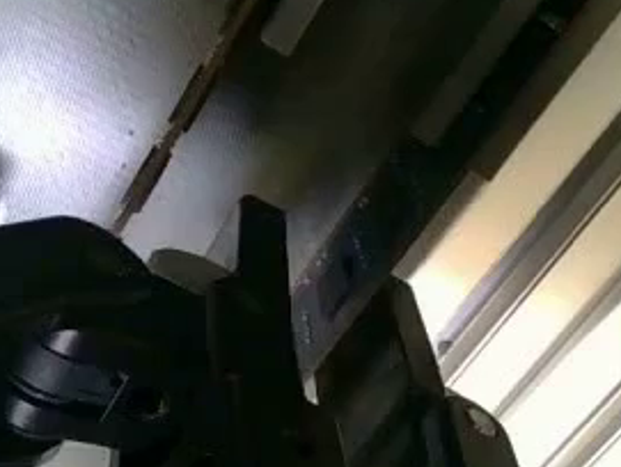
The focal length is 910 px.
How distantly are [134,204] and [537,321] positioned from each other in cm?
8.3

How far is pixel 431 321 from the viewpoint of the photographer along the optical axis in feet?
0.595

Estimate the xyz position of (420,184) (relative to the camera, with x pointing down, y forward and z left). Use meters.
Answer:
(-0.008, 0.148, -0.018)

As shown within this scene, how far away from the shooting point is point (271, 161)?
0.527ft

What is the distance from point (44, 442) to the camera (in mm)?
105

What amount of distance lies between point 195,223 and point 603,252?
7.9cm

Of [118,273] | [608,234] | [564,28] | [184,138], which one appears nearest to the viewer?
[118,273]

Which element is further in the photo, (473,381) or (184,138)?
(473,381)

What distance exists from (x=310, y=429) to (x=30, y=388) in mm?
33

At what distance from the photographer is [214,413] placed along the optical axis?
9.6 cm

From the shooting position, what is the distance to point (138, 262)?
0.115 meters

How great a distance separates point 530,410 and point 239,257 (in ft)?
0.316

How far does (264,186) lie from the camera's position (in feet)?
0.533

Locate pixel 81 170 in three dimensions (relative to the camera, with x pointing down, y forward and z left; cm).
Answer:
(-1.1, 15.6, 3.9)

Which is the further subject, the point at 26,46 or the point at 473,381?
the point at 473,381

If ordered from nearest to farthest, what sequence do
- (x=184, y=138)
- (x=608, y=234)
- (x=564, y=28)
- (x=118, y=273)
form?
(x=118, y=273)
(x=564, y=28)
(x=184, y=138)
(x=608, y=234)

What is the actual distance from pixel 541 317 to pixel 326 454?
104 mm

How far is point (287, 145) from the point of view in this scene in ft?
0.524

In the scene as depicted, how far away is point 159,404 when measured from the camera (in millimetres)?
108

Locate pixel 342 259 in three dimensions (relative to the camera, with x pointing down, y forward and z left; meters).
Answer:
(0.005, 0.155, -0.005)

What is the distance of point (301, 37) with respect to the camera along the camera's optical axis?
0.498 ft

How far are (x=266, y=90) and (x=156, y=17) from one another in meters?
0.022

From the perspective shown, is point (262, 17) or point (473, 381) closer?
point (262, 17)
